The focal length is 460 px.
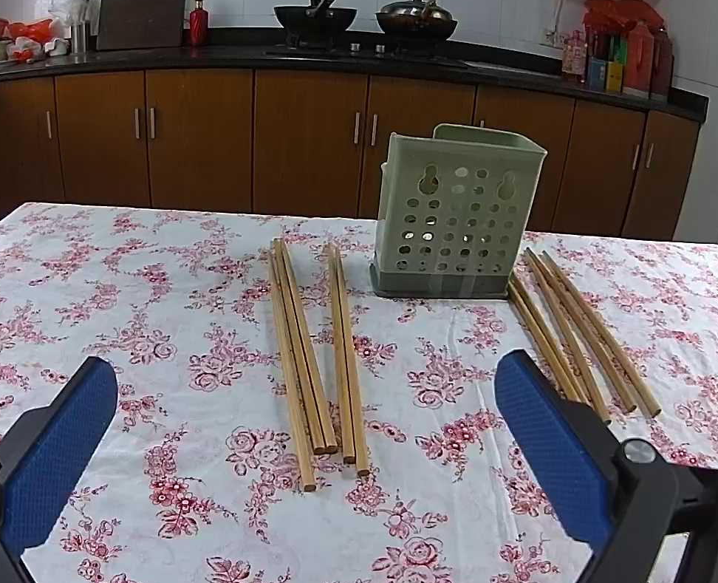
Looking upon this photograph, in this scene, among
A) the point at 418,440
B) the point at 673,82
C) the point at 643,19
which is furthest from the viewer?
the point at 673,82

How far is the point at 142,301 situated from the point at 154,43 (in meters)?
1.760

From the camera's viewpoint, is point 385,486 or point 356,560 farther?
point 385,486

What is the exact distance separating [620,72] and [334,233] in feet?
6.315

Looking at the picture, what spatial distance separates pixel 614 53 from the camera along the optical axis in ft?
5.528

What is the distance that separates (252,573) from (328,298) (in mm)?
243

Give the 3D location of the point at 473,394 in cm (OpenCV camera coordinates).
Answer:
(7.7, 7.1, 29.7)

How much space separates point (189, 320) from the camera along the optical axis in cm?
33.1

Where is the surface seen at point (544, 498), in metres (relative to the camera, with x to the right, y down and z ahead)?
(0.106, 0.119, 0.224)

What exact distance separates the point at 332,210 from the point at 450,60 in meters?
0.760

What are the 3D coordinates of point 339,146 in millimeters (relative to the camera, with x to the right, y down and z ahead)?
(-60, -475, 1448)

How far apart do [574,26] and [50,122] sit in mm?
2330

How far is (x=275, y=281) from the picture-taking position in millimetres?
389

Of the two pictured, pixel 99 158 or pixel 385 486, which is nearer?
pixel 385 486

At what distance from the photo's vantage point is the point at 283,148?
1435mm

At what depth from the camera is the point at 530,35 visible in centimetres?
177.7

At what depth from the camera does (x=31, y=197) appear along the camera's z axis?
1411 mm

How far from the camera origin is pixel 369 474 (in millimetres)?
235

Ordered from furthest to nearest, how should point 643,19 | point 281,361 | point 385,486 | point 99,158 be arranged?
point 643,19 > point 99,158 > point 281,361 > point 385,486

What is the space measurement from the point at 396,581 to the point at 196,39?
6.433 ft

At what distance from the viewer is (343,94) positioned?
4.458ft

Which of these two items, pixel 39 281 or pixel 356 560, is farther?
pixel 39 281

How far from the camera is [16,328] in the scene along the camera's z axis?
0.913ft
